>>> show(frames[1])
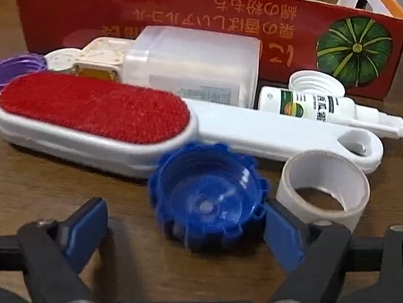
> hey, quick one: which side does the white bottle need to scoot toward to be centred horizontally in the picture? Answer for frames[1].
Left.
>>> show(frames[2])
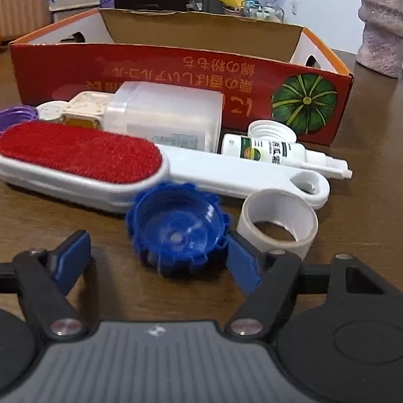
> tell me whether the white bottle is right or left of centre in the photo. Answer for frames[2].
Right.
